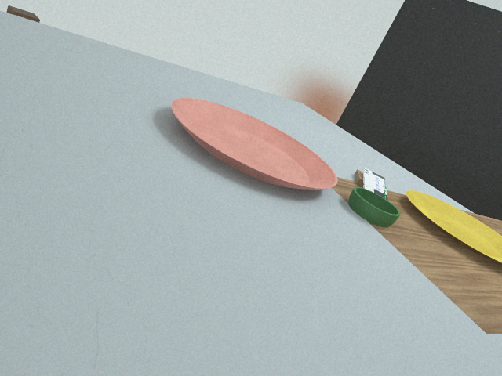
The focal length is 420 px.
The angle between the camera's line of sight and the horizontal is 21°.
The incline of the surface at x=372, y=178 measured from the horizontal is 9°.
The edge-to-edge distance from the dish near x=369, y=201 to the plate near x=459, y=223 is 0.092 m.
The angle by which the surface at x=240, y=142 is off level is 0°.
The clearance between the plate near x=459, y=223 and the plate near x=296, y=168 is 0.169 m.
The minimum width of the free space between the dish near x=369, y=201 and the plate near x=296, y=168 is 0.026 m.
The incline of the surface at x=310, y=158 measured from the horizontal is 33°.
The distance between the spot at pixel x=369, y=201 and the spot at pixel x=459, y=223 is 0.266 m.
